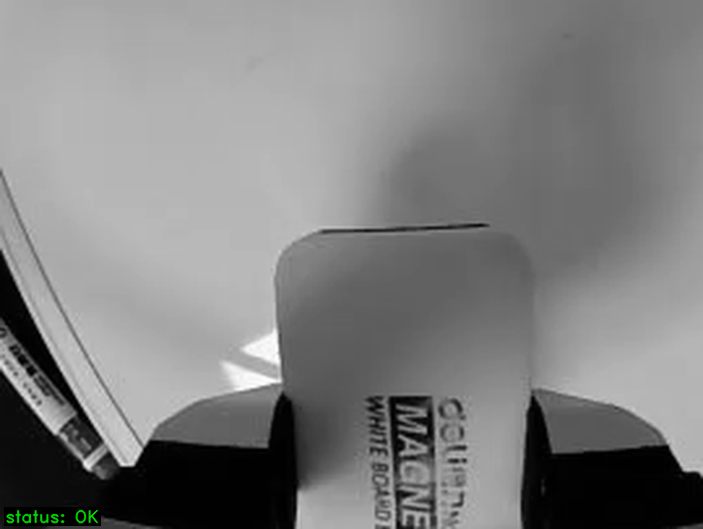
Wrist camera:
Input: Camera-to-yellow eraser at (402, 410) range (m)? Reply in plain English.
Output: The image puts the yellow eraser at (402, 410) at a depth of 0.096 m.
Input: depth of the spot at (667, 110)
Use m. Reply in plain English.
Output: The depth of the spot at (667, 110) is 0.163 m.
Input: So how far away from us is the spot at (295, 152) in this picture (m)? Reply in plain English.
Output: The image puts the spot at (295, 152) at a depth of 0.182 m.
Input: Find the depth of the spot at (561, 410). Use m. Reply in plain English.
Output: The spot at (561, 410) has a depth from the camera of 0.093 m.
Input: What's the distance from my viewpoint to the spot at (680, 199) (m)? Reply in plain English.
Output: From where the picture was taken, the spot at (680, 199) is about 0.166 m away.
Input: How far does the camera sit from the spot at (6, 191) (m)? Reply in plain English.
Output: The estimated depth of the spot at (6, 191) from the camera is 0.202 m.
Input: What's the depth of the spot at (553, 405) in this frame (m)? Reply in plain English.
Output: From the viewpoint of this photo, the spot at (553, 405) is 0.095 m away.
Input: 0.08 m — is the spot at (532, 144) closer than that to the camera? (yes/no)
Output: no
